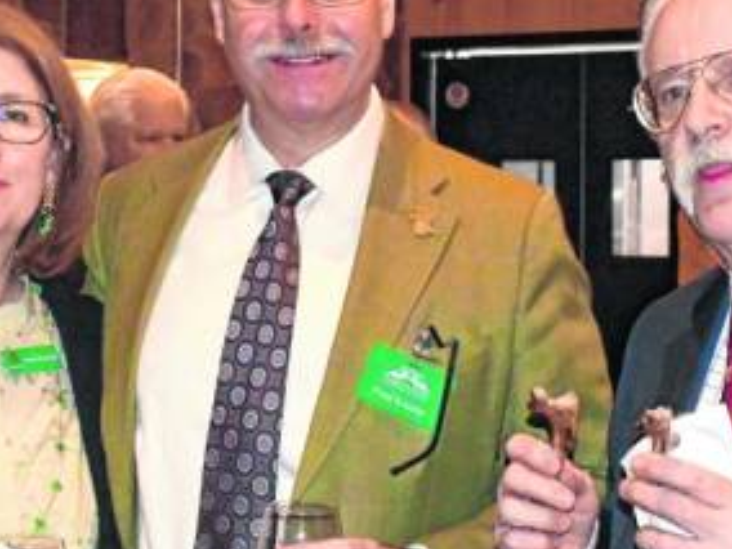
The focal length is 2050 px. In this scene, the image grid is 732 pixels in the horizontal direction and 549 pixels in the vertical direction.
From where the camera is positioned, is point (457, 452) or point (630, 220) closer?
point (457, 452)

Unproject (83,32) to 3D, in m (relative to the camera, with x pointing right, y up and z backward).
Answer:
(-1.35, 1.16, -9.81)

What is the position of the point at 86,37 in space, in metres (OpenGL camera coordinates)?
(-1.34, 1.14, -9.82)

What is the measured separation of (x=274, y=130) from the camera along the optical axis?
304 cm

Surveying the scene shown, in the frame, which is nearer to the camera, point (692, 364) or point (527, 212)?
point (692, 364)

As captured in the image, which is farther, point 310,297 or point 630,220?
point 630,220

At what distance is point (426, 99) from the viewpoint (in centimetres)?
964

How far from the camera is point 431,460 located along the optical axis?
2832mm

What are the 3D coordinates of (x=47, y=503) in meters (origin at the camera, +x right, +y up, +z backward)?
(-0.43, -0.31, -2.75)

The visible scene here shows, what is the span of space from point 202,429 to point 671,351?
27.6 inches

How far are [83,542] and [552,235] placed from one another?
0.81 metres

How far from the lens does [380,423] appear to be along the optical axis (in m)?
2.81

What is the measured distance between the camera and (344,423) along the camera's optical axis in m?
2.81

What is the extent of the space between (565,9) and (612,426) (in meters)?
6.65

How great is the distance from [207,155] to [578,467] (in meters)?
0.85

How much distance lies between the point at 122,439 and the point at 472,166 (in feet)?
2.27

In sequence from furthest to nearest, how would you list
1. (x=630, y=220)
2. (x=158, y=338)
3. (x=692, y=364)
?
1. (x=630, y=220)
2. (x=158, y=338)
3. (x=692, y=364)

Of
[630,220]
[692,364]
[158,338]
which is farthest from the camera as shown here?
[630,220]

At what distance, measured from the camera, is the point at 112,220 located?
3.24 m

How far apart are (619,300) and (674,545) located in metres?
7.04

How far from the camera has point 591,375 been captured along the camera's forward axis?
294cm

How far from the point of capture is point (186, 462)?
113 inches

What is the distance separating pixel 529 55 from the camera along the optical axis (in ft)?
30.7
